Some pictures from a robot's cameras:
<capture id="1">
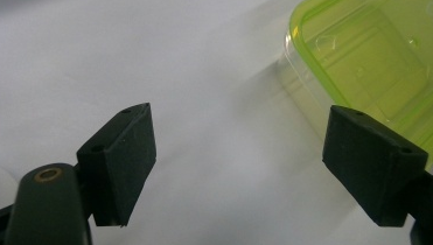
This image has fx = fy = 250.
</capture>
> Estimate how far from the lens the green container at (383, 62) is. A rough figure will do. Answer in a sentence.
The z-distance from the camera to the green container at (383, 62) is 20 cm.
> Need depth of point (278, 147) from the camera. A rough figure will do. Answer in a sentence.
From the lens, point (278, 147) is about 17 cm away.
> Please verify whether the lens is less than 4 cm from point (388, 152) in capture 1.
No
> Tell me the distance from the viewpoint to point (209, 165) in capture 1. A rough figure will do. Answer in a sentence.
From the lens, point (209, 165) in capture 1 is about 16 cm away.
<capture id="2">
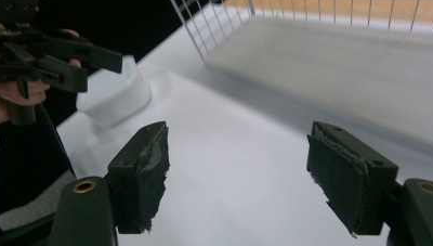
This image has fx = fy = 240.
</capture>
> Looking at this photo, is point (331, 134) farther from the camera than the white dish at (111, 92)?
No
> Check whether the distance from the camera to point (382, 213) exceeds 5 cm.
Yes
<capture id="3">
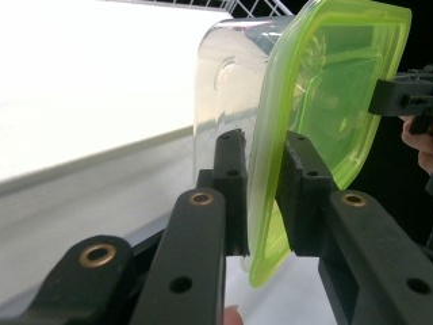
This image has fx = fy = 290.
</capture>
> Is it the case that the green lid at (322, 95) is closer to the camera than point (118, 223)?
Yes
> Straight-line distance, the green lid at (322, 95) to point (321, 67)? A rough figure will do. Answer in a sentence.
The actual distance between the green lid at (322, 95) and point (321, 67) is close to 2 cm.
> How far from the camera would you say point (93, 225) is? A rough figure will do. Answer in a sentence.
In this image, the depth of point (93, 225) is roughly 34 cm.
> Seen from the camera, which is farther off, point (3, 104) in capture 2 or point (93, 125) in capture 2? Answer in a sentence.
Given point (3, 104) in capture 2 and point (93, 125) in capture 2, the farther one from the lens is point (93, 125) in capture 2.
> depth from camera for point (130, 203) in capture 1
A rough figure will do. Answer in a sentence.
From the lens, point (130, 203) in capture 1 is about 8 cm away.
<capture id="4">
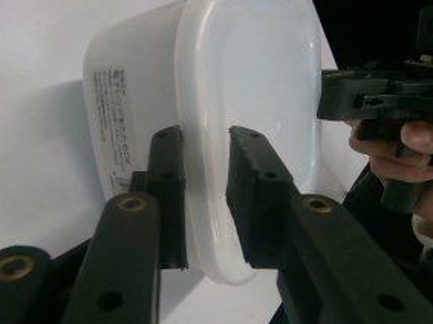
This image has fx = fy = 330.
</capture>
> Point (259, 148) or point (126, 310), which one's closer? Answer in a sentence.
Of the two, point (126, 310) and point (259, 148), the one nearest the camera is point (126, 310).
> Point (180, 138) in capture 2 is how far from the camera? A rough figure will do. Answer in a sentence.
Seen from the camera, point (180, 138) in capture 2 lies at a depth of 37 cm.
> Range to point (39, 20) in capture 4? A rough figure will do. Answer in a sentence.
Judging by eye, point (39, 20) in capture 4 is 15 cm from the camera.
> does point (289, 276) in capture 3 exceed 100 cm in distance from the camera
No
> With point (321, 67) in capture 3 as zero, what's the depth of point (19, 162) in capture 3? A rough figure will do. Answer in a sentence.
With point (321, 67) in capture 3 set to zero depth, point (19, 162) in capture 3 sits at 18 cm.
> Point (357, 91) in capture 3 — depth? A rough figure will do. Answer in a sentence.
The camera is separated from point (357, 91) in capture 3 by 18 cm.
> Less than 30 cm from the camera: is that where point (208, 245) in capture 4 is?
Yes
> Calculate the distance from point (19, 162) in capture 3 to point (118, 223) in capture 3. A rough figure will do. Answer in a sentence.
Going straight from point (19, 162) in capture 3 to point (118, 223) in capture 3 covers 12 cm.
